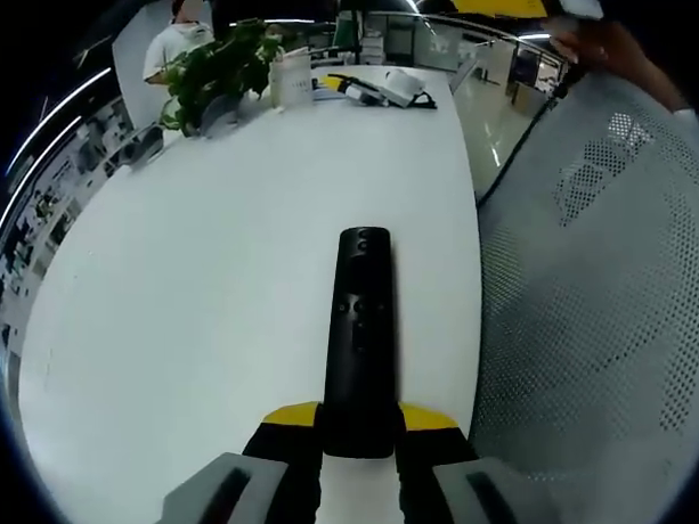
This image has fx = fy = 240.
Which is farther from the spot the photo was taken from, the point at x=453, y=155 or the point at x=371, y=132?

point at x=371, y=132

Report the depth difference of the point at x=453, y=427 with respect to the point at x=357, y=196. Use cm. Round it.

-16

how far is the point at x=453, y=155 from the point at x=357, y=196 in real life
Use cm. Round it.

16

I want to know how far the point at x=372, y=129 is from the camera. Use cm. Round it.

33

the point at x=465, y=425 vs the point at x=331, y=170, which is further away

point at x=331, y=170

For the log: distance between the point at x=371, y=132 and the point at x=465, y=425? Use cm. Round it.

36

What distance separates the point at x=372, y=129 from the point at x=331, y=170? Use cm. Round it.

14

